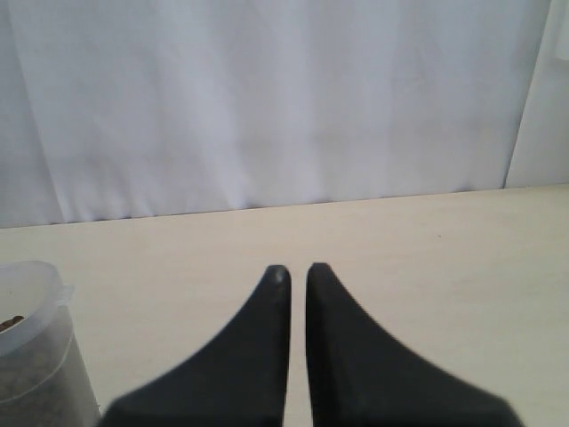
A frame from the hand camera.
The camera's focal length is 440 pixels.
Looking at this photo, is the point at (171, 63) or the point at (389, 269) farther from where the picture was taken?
the point at (171, 63)
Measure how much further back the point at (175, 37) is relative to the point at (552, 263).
about 9.4 cm
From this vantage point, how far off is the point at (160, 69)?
about 64.9 cm
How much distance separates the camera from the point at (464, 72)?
about 65.7 cm
